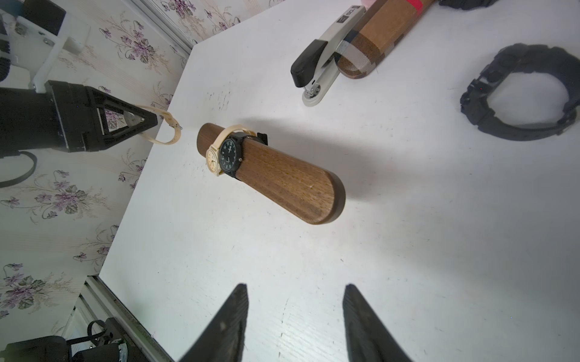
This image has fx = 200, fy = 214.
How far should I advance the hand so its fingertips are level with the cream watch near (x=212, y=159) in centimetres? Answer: 19.5 centimeters
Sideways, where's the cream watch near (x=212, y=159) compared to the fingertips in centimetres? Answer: 11.0 centimeters to the left
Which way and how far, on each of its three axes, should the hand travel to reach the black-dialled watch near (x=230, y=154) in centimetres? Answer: 7.8 centimeters to the left, then 0.2 centimeters up, then 17.6 centimeters forward
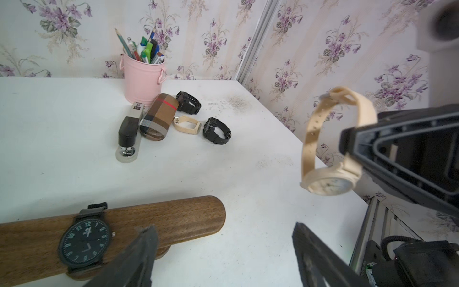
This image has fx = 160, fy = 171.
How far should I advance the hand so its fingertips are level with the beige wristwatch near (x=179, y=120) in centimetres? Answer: 35.8 centimeters
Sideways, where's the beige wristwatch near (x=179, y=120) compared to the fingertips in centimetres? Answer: 13.0 centimeters to the left
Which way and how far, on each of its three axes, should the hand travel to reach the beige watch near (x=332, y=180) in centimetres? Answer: 7.2 centimeters to the right, then 1.6 centimeters up, then 2.4 centimeters forward
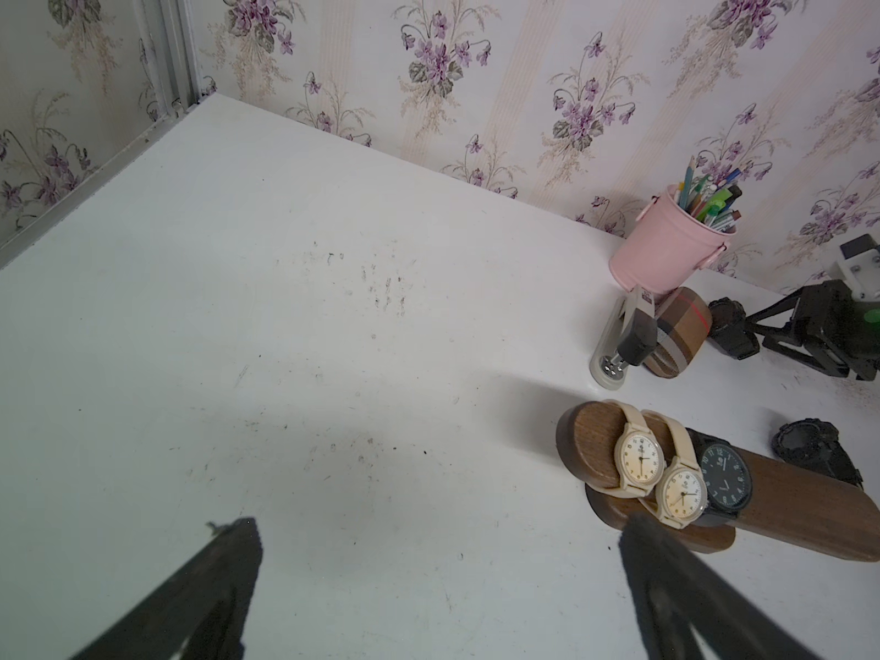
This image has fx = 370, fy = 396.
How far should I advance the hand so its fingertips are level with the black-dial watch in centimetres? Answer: 11.4 centimeters
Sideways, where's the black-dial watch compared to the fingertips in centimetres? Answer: 18.7 centimeters to the right
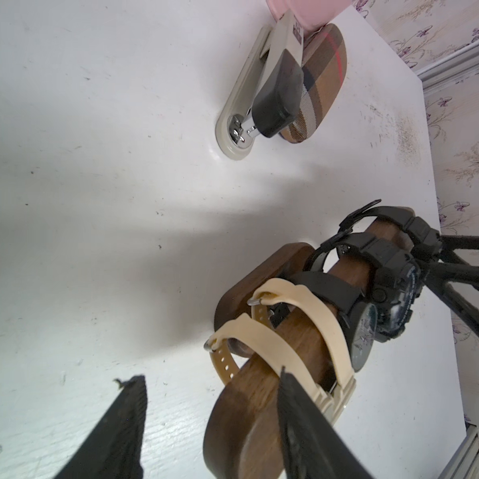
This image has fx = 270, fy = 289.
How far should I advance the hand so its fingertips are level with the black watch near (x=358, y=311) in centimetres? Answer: 5.6 centimeters
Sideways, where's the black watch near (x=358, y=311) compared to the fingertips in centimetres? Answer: 8.2 centimeters to the right
